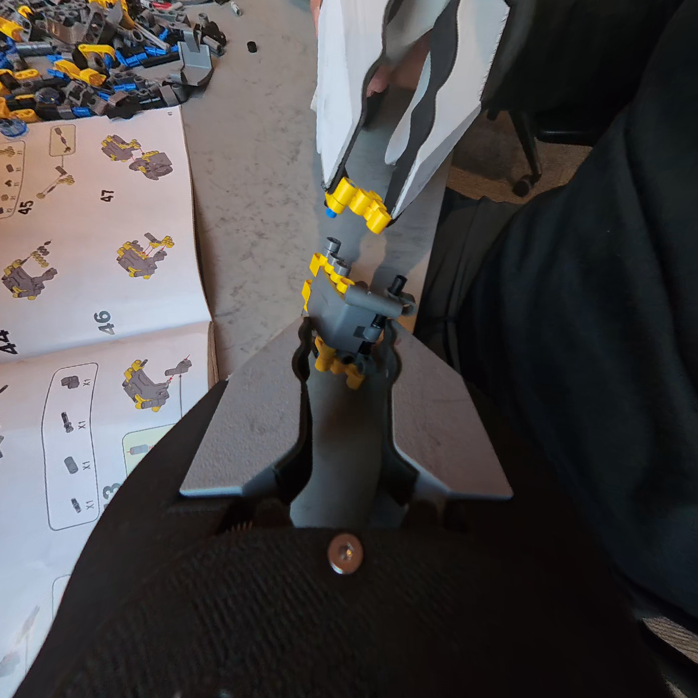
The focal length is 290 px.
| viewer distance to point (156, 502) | 6.1 cm |
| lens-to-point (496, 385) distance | 23.2 cm |
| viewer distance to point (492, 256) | 26.6 cm |
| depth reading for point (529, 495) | 6.2 cm |
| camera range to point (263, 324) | 16.7 cm |
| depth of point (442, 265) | 30.3 cm |
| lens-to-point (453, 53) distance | 11.9 cm |
